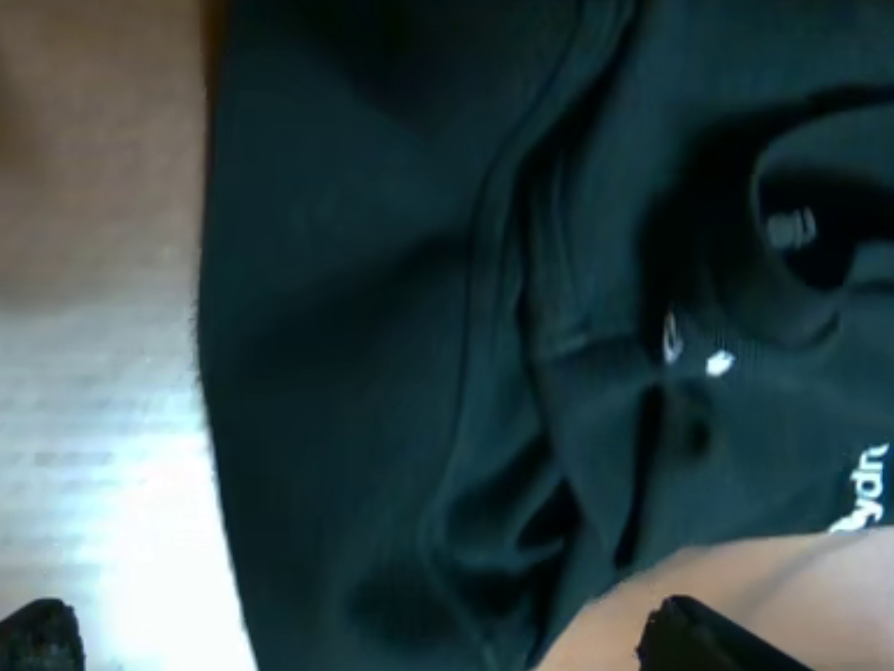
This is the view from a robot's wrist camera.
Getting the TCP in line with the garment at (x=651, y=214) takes 2.6 inches to the right and 1.1 inches up.
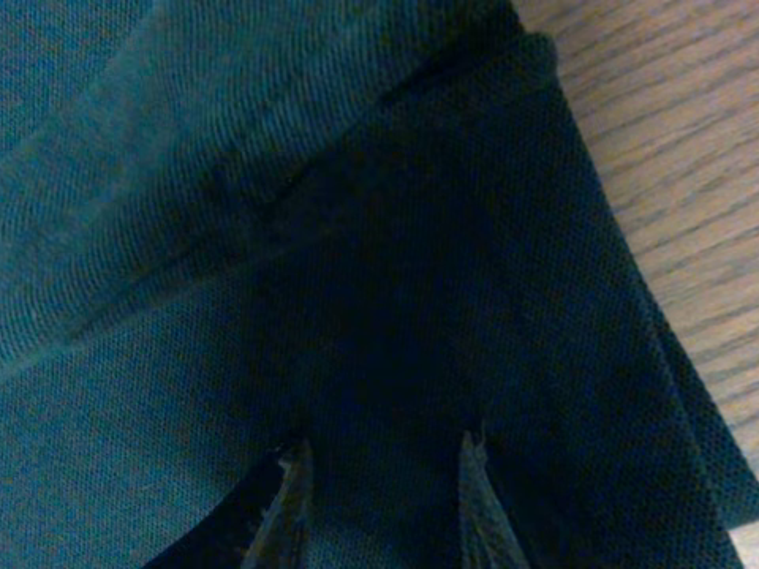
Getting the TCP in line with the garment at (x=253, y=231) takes 1.0 inches to the left and 1.6 inches up.
